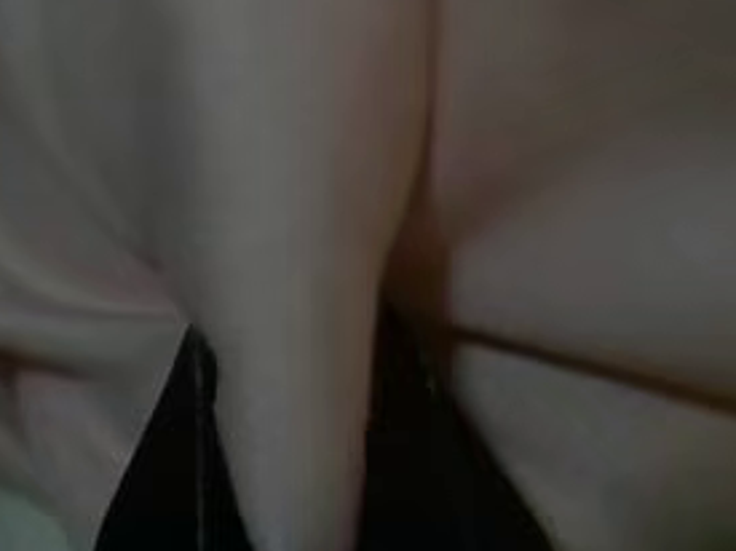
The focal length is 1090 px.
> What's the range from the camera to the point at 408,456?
About 7.8 centimetres.
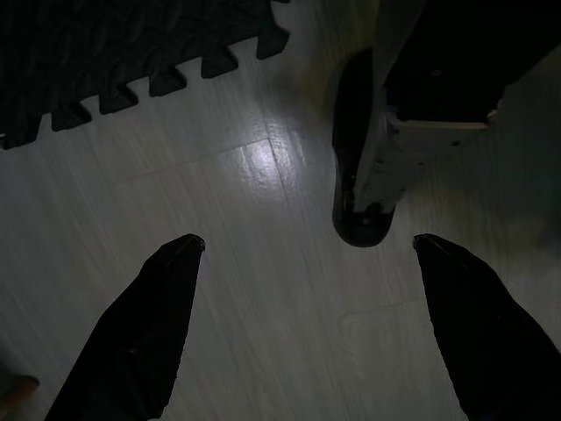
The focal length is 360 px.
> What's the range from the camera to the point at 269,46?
About 35.4 centimetres.
